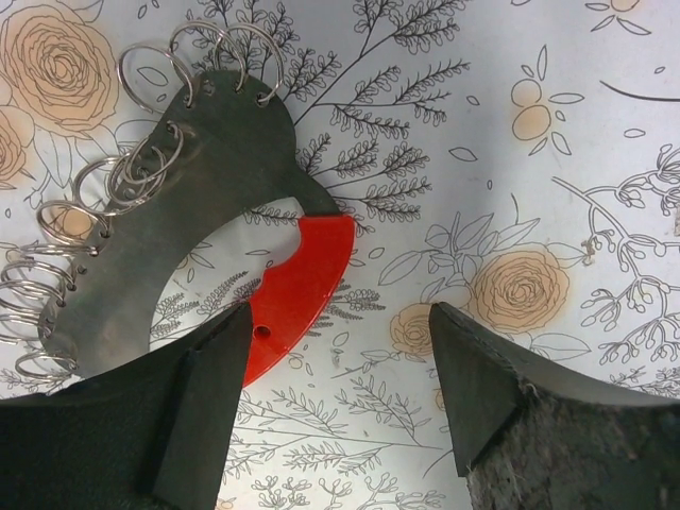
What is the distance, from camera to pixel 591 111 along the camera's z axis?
0.450 ft

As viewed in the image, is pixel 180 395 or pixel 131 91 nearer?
pixel 180 395

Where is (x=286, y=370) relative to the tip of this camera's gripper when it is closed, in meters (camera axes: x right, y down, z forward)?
(-0.025, 0.030, 0.034)

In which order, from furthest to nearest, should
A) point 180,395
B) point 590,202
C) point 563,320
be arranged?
1. point 563,320
2. point 590,202
3. point 180,395

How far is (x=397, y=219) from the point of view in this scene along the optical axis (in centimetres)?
15.4

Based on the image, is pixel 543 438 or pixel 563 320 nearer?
pixel 543 438

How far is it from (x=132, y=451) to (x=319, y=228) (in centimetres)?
10.0

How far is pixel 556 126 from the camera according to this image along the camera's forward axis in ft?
0.458

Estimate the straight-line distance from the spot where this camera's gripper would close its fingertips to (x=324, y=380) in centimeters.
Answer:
5.1

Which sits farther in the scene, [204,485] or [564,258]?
[564,258]

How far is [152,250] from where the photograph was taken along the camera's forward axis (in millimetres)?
161

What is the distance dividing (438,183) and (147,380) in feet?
0.365

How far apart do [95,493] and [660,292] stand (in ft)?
0.638

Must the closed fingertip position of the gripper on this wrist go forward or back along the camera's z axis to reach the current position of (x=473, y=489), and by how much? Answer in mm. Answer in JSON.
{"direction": "back", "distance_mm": 46}

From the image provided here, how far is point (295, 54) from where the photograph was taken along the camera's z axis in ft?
0.433

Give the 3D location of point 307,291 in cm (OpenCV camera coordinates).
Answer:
(-1.4, 1.2, 16.2)

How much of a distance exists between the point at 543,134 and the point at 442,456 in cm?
15.4

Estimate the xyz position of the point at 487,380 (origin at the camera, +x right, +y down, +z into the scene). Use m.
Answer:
(0.032, 0.027, 0.093)

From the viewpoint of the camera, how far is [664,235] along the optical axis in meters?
0.154

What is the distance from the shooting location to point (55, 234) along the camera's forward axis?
158mm

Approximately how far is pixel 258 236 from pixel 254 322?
0.035 metres

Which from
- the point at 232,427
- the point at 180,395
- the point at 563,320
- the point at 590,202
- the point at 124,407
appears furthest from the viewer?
the point at 563,320

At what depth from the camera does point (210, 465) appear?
0.346 ft

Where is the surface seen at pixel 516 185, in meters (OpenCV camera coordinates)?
(0.062, -0.027, 0.148)

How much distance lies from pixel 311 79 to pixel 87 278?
11.9cm

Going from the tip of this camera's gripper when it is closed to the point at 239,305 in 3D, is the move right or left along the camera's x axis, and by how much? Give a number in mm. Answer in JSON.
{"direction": "left", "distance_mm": 35}

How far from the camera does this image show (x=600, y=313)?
169 millimetres
